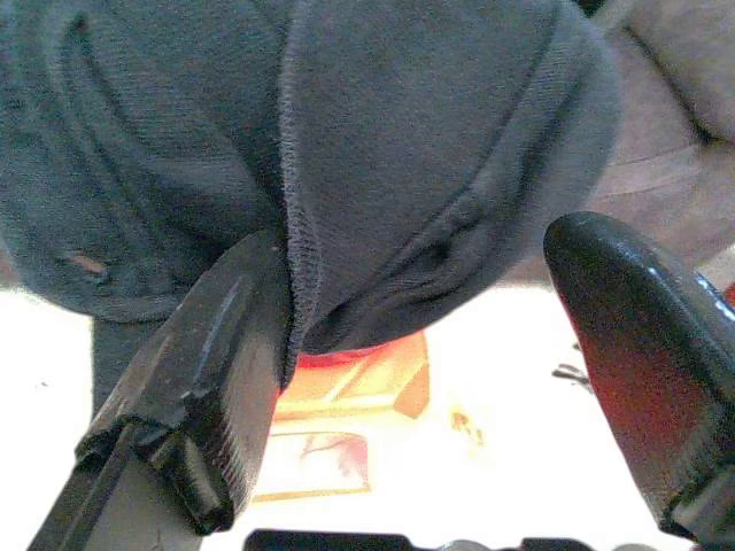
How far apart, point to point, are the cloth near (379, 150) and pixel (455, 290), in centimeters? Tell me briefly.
The real-world distance between the cloth near (379, 150) and pixel (455, 290) is approximately 5.0 cm.
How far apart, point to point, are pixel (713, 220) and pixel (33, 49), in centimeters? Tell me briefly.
The real-world distance between pixel (713, 220) and pixel (33, 49) is approximately 87.9 cm.
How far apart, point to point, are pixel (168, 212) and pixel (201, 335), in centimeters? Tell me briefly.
The real-world distance between pixel (168, 212) and pixel (201, 335) is approximately 4.6 cm.
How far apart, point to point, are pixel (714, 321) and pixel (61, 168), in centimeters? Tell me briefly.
The real-world distance between pixel (714, 321) and pixel (61, 168) is approximately 11.6 cm.
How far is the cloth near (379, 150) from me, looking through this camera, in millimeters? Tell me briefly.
From the viewpoint of this photo, the cloth near (379, 150) is 101 mm away.
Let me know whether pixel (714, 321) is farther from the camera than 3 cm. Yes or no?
Yes
